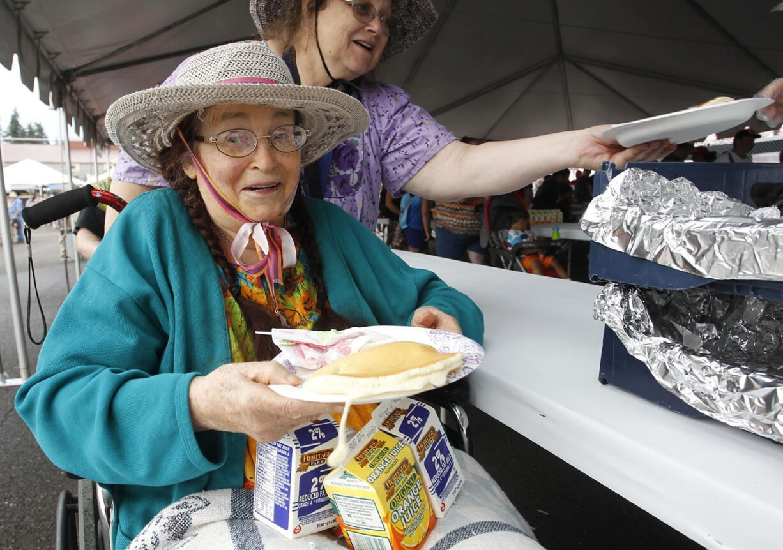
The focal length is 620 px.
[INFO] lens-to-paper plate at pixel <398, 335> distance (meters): 0.720
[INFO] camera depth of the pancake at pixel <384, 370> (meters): 0.567
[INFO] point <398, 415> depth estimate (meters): 0.670
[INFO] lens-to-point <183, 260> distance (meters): 0.764
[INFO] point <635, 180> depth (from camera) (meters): 0.625
